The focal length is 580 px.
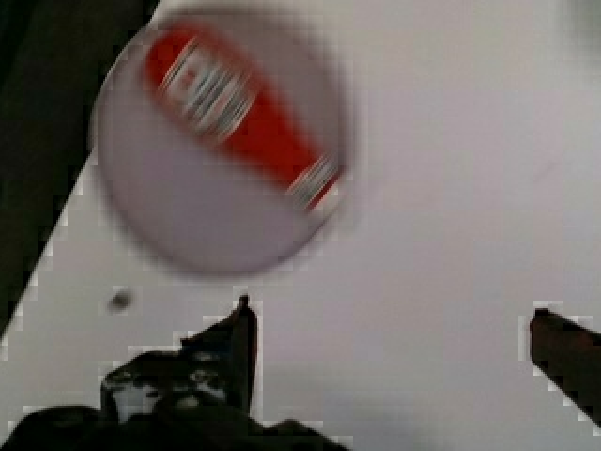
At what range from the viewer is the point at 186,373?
0.114m

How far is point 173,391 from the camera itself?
0.347ft

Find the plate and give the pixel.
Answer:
[183, 205]

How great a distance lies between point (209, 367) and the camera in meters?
0.117

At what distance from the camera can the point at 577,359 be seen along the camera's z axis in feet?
0.498

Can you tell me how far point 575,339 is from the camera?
0.499 feet
